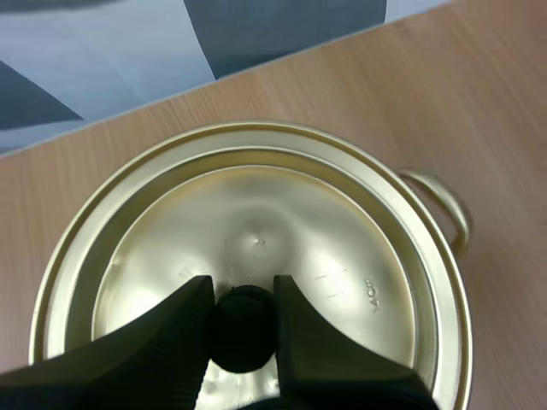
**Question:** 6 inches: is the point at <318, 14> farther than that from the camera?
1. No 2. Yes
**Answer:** 2.

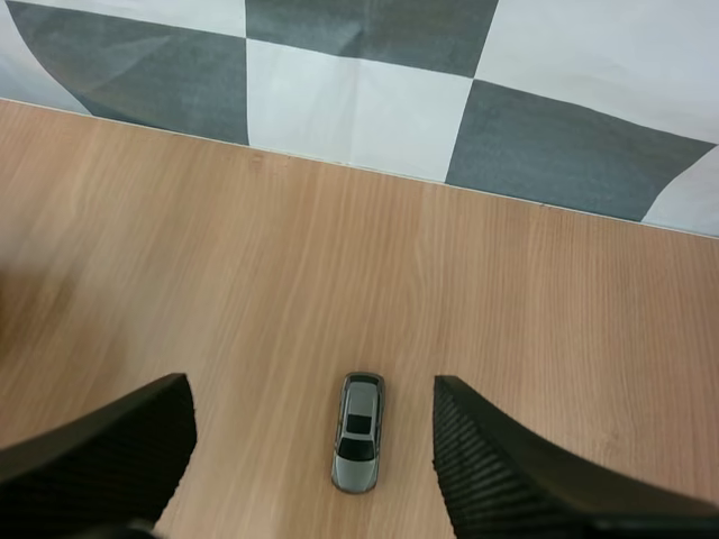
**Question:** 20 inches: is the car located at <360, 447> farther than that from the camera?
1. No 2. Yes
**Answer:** 1.

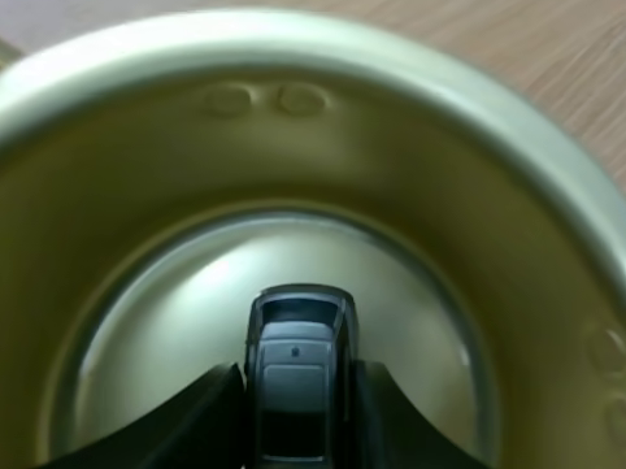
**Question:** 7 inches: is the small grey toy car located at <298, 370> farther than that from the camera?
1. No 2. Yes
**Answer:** 1.

